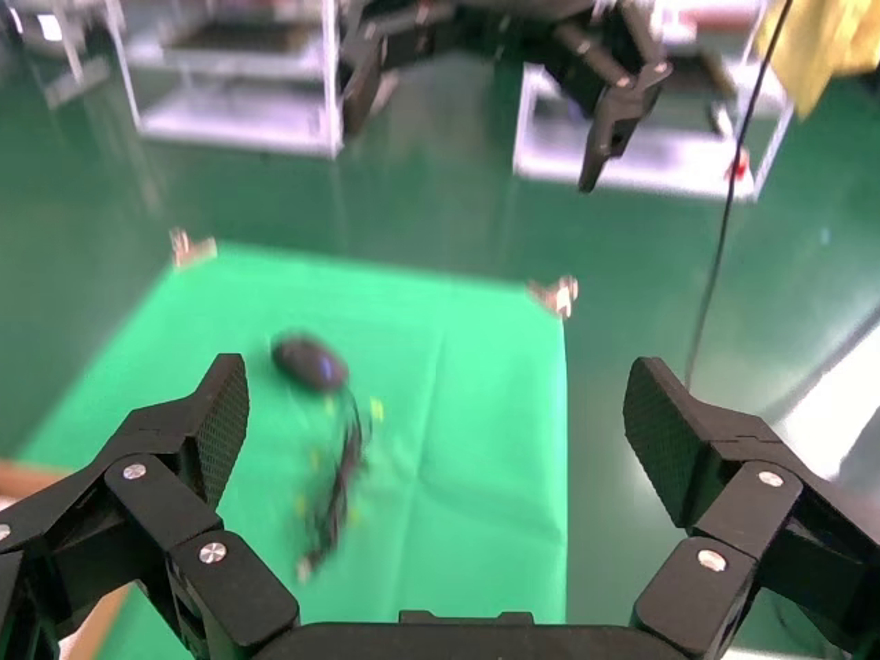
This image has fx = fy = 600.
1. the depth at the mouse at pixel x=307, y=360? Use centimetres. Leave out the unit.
66.9
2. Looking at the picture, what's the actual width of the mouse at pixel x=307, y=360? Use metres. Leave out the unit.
0.049
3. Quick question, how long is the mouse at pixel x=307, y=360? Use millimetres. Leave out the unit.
92
